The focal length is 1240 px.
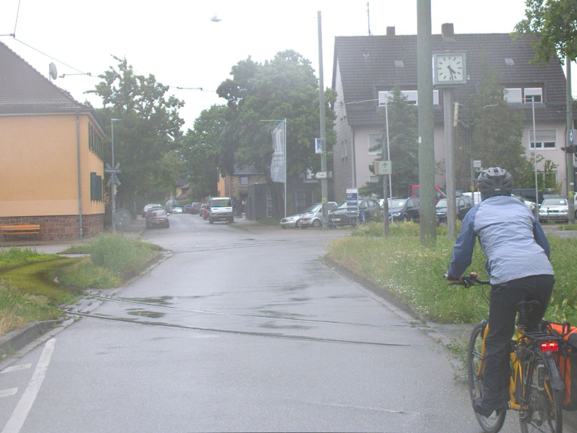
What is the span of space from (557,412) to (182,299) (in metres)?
13.5

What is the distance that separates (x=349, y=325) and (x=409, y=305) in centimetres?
216

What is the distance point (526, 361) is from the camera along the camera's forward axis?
278 inches

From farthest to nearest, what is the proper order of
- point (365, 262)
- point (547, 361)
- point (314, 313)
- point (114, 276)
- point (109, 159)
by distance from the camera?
point (109, 159)
point (365, 262)
point (114, 276)
point (314, 313)
point (547, 361)

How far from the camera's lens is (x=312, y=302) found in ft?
61.7

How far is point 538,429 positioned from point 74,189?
59552 millimetres

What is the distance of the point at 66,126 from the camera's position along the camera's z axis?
64686mm

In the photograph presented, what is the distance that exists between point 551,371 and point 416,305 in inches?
381

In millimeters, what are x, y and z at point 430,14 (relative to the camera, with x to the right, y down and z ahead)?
(2752, -3883, 23993)

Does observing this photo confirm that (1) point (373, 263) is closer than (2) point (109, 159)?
Yes

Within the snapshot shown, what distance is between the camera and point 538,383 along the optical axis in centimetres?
647

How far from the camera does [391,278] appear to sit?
20597 mm

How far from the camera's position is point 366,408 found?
356 inches

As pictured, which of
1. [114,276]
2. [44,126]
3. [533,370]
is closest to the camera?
[533,370]

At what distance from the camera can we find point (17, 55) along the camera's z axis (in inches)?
2637

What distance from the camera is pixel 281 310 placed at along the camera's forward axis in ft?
56.3

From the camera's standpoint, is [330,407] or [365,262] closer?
[330,407]

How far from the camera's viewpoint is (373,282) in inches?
861

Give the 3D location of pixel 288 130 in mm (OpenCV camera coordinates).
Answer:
(1, -5498, 79962)

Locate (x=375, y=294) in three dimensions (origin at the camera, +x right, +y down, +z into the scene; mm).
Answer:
(1389, 1230, 19657)

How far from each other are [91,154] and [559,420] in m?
59.6

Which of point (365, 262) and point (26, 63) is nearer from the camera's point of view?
point (365, 262)

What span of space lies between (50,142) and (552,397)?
60.1m
